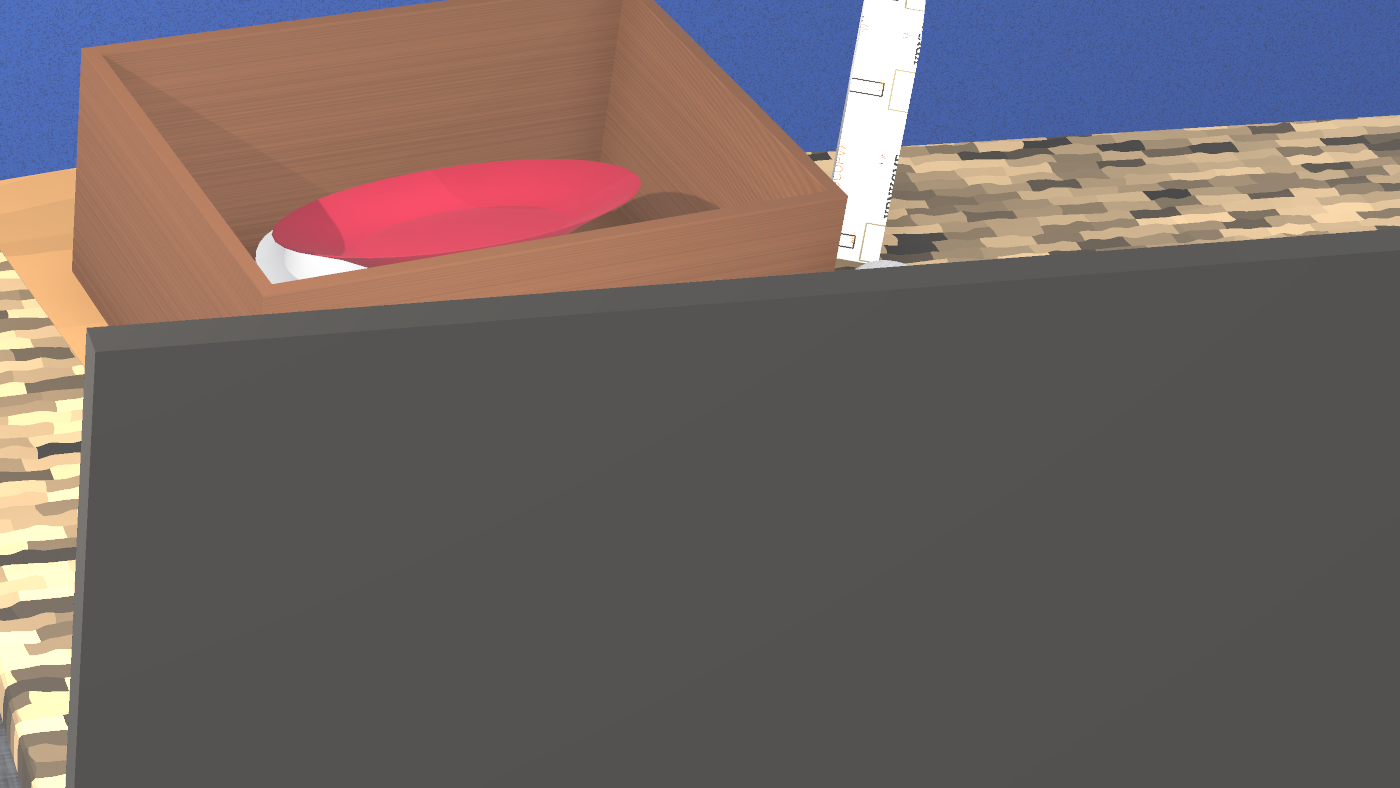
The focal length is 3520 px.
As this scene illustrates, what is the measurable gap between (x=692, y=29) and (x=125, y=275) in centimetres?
76.2

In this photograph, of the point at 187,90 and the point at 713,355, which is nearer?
the point at 713,355

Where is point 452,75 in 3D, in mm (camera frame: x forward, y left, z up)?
(2401, 169, 217)

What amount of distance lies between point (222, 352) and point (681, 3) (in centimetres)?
129.5

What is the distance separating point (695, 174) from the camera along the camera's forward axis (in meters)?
2.387

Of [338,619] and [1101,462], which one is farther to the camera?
[1101,462]

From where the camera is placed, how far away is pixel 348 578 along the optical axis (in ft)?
5.676

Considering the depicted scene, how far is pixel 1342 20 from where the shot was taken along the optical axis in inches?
122.71

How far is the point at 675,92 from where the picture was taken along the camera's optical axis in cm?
239.2

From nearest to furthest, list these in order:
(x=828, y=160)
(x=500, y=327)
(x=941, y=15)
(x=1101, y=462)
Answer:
1. (x=500, y=327)
2. (x=1101, y=462)
3. (x=828, y=160)
4. (x=941, y=15)

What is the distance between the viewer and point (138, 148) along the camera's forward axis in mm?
2193

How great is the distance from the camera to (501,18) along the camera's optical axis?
2394mm

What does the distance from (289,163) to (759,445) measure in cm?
70.3

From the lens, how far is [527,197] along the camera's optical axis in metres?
2.360

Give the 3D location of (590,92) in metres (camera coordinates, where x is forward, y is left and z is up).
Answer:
(2.469, 0.077, 0.211)

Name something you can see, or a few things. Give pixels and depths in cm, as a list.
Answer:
- box [875,120]: 243.2 cm

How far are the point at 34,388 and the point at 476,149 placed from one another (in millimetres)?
380

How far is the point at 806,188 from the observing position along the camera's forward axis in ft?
7.410
